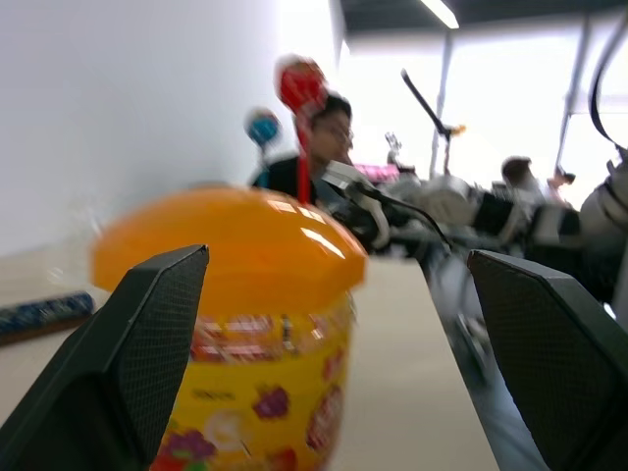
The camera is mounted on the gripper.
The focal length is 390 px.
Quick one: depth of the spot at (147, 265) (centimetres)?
7.8 centimetres
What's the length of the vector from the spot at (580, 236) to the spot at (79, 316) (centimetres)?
60.7 centimetres
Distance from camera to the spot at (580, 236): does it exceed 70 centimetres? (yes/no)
no
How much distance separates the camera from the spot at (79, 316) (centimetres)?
50.8 centimetres
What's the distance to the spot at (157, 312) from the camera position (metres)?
0.070 metres
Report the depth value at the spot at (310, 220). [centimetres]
18.9 centimetres
